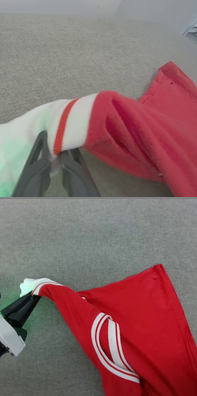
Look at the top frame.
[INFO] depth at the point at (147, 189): 16.6 cm.
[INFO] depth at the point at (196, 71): 40.3 cm.
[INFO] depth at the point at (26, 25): 26.5 cm.
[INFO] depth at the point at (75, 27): 32.2 cm.
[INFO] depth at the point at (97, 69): 25.5 cm.
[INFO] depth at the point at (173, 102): 27.3 cm.
